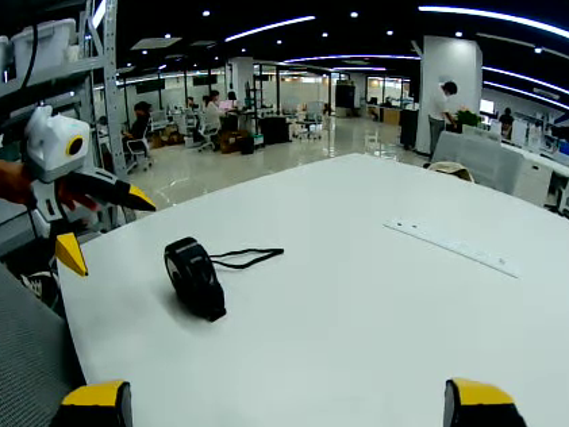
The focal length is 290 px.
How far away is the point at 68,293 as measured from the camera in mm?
370

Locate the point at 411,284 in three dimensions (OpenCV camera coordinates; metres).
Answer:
(0.186, 0.100, 0.380)

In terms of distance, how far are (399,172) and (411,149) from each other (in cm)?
460.2

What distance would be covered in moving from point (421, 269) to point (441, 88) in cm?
524.7

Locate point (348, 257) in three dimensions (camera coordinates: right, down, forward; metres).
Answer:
(0.103, 0.070, 0.452)

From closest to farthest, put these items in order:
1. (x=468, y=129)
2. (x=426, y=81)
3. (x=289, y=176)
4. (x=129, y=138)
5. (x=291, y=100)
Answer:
(x=289, y=176), (x=468, y=129), (x=129, y=138), (x=426, y=81), (x=291, y=100)

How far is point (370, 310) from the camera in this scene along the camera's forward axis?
1.105 ft

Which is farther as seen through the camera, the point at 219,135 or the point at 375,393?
the point at 219,135

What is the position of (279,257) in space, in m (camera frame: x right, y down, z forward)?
(-0.009, 0.071, 0.457)

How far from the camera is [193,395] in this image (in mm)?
228

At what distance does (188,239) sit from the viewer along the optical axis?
13.60 inches

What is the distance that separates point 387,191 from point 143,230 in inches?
24.54

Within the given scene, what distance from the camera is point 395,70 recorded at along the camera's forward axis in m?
5.500

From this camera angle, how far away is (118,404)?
7.3 centimetres

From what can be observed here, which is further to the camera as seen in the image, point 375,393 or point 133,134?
point 133,134

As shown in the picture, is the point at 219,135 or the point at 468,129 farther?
the point at 219,135

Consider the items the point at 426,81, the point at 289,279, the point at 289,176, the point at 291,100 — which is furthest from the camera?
the point at 291,100

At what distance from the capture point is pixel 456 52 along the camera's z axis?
3.977m

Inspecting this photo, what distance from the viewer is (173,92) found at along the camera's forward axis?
566.4 cm

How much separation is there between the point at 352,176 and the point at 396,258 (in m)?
0.480

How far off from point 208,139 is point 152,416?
5.251m

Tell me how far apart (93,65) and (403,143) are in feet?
17.307

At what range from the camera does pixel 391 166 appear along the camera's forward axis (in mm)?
1021
